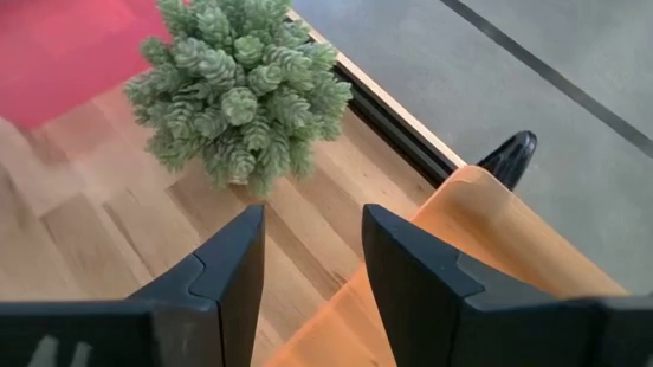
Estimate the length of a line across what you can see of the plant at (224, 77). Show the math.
Real span ≈ 14.8 cm
Opposite edges: (140, 49), (341, 116)
Span in the image = √((341 - 140)² + (116 - 49)²) = 212 px
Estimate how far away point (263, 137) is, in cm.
23.7
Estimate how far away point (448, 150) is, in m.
0.360
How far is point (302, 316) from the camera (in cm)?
29.1
